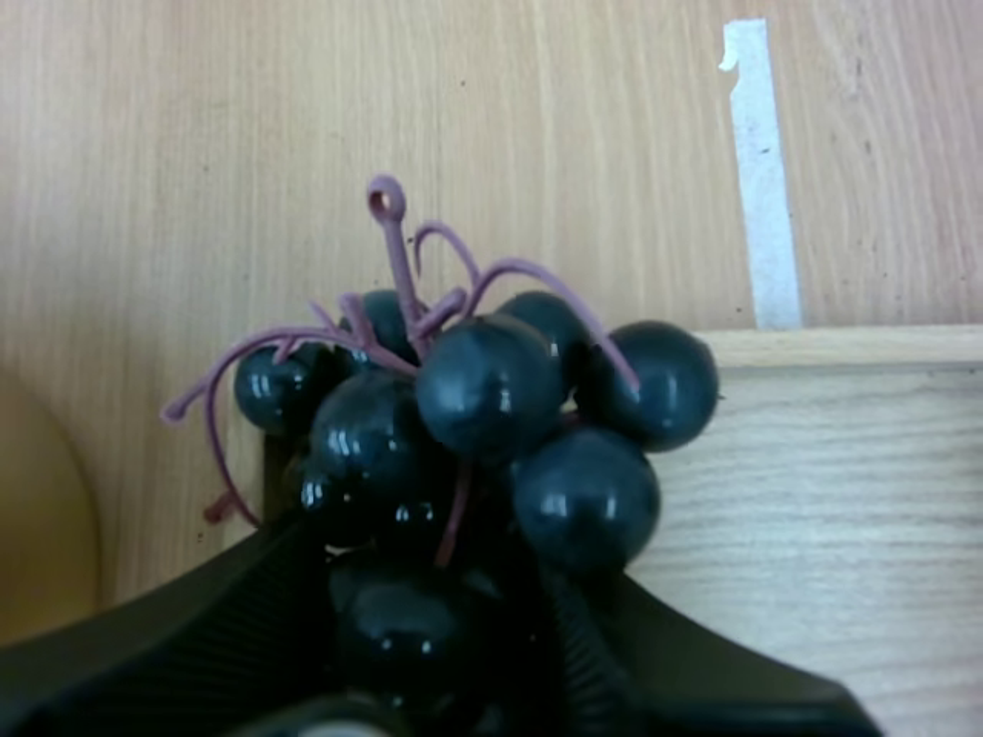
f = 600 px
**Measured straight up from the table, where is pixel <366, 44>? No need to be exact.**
About 0 centimetres

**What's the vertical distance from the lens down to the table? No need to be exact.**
About 15 centimetres

